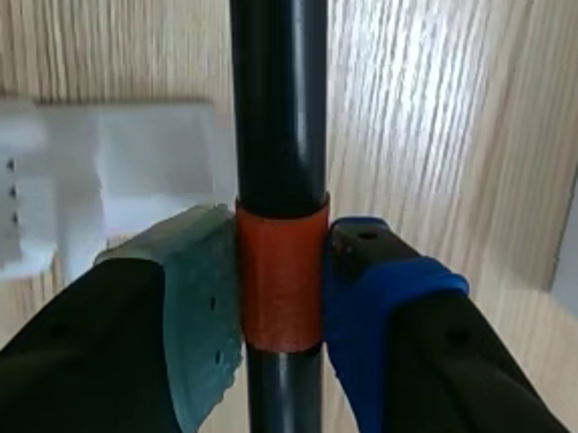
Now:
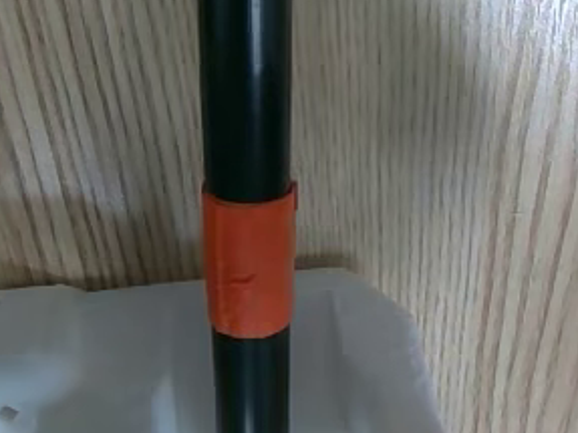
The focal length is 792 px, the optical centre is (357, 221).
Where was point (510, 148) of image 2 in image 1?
hidden
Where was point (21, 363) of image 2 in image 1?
[10, 127]
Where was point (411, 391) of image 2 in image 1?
hidden
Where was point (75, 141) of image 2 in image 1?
[47, 1]
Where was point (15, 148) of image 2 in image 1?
[9, 1]
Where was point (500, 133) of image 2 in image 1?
hidden
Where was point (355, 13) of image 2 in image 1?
out of view
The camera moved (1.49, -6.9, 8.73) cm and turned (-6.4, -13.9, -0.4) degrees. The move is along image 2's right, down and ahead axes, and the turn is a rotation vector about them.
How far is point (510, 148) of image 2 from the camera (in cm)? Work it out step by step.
In image 1: hidden, so can't triangulate
Depth by eye ≈ 13.8 cm
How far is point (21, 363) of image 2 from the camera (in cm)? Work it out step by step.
In image 1: (10, 127)
Lens distortion: small
With the camera's turn undone = (10, 127) rotated by (6.4, 13.9, 0.4) degrees = (218, 44)
Parallax in y = 44 − 363 = -319 px
Pixels from centre = 44 − 221 = -177 px
Depth = (focal length × move down − pixels from centre × move ahead) ÷ parallax = (792 × (-6.9) − (-177) × 8.73) ÷ (-319) = (-5464.8 − (-1545.21)) ÷ (-319) = -3919.59 ÷ (-319) = 12.3 cm
